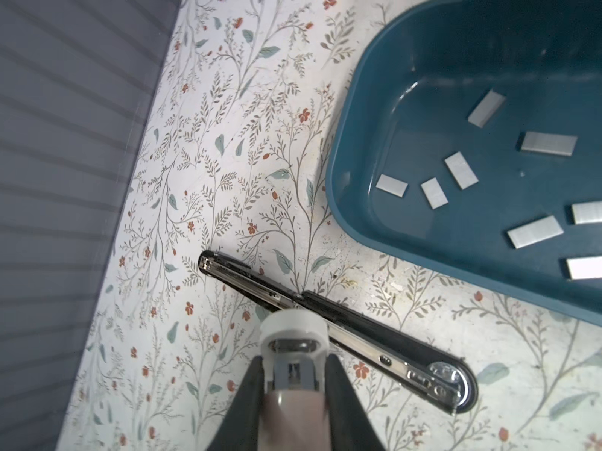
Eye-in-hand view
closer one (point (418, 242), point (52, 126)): point (418, 242)
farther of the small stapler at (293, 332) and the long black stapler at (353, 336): the long black stapler
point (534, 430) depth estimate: 173 millimeters
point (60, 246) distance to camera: 433 millimeters
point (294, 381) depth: 81 millimeters
